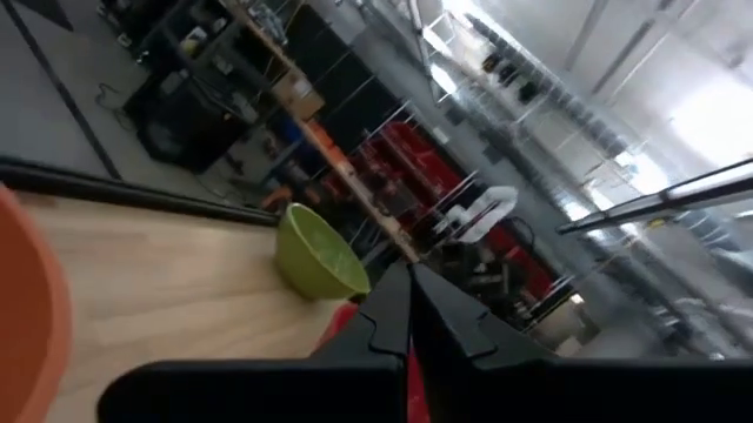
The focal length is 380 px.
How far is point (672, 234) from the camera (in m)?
3.603
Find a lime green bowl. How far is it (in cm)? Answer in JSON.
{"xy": [320, 266], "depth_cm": 54.6}
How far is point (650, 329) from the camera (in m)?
4.392
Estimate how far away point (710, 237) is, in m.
3.233
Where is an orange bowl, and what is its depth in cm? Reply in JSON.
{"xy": [35, 304], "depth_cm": 16.6}
